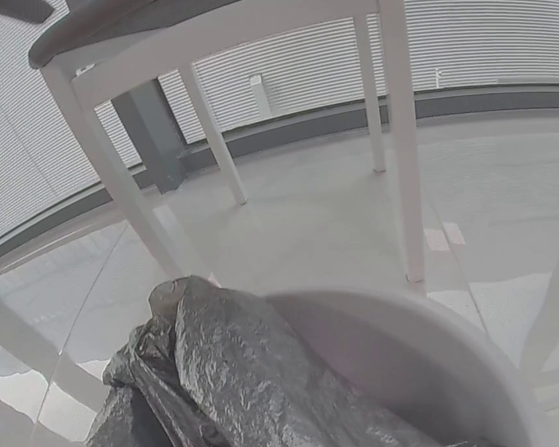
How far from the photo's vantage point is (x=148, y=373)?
15.8 centimetres

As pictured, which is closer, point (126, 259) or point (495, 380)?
point (495, 380)

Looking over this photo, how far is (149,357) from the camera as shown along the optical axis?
0.540ft

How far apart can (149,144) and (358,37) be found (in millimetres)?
630

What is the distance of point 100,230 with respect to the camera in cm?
108.7

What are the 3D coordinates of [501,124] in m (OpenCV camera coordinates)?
(0.593, -0.319, 0.841)

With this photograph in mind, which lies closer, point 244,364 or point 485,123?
point 244,364

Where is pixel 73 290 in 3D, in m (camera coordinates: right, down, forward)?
(-0.541, 0.139, 0.849)

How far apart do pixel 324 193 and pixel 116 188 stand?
45.3 centimetres

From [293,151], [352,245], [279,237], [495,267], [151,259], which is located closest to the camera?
[495,267]

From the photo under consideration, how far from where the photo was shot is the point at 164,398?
5.84 inches

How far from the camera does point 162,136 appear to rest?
1052 mm

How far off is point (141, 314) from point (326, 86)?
2.623ft

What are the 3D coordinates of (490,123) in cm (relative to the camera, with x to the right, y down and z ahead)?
(56.3, -31.7, 85.4)

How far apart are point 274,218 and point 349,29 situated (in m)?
0.609

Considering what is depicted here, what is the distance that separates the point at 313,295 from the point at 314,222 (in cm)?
50.7

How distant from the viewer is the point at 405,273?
48.4cm

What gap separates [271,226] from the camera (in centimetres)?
72.3

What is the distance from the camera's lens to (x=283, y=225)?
71.1 cm

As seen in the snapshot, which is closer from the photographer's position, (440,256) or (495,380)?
(495,380)

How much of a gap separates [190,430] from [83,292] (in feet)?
2.677

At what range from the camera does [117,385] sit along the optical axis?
0.166m

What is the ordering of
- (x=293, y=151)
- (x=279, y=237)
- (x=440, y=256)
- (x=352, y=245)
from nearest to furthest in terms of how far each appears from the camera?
(x=440, y=256)
(x=352, y=245)
(x=279, y=237)
(x=293, y=151)
